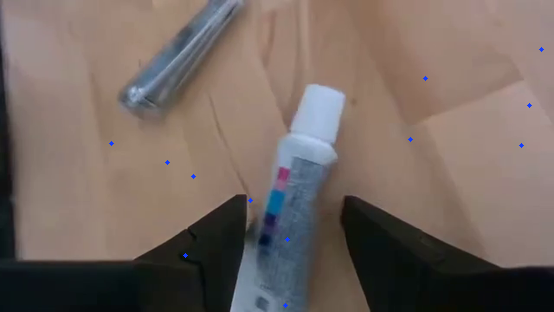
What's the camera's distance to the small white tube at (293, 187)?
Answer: 10 centimeters
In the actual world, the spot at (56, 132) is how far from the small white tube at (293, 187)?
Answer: 14 centimeters
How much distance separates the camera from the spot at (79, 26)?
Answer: 17 centimeters
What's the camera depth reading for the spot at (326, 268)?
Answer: 11 centimeters
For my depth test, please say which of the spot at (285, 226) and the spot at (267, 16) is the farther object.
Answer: the spot at (267, 16)
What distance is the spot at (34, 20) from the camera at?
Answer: 18 centimeters
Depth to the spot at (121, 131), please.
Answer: 15 centimeters
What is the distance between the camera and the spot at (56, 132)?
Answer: 16 centimeters
